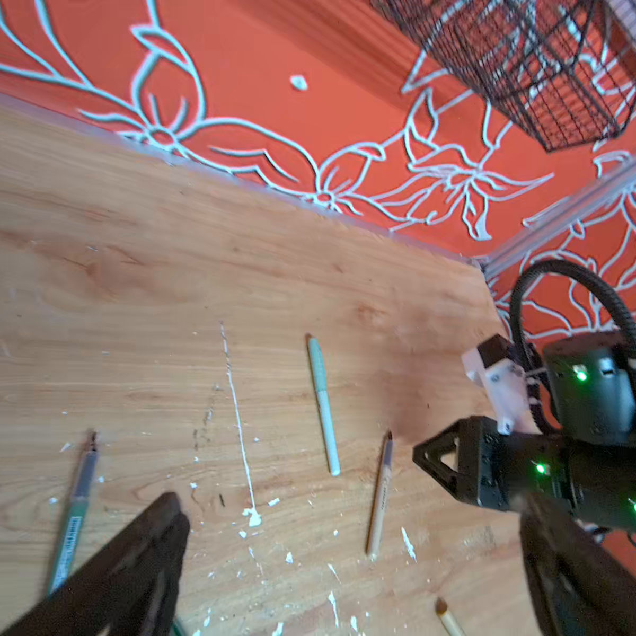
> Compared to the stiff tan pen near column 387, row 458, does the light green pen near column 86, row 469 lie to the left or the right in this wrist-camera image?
Left
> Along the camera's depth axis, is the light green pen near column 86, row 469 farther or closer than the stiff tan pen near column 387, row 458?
Closer
